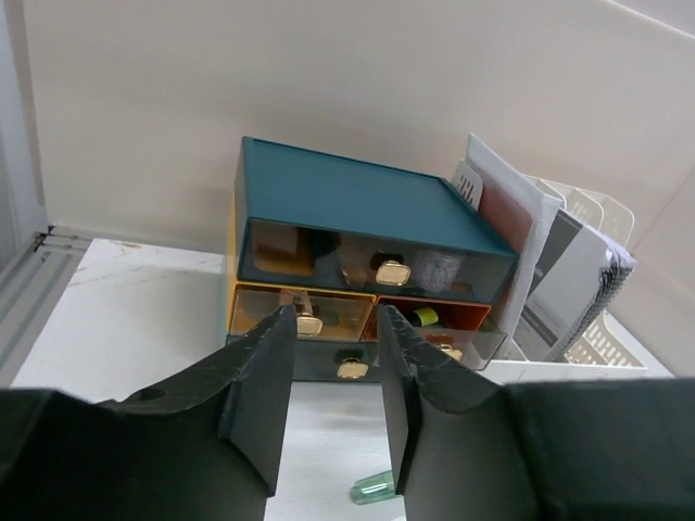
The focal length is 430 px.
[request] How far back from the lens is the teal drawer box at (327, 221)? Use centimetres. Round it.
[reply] 44 cm
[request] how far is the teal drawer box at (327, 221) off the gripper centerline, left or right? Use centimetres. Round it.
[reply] left 2 cm
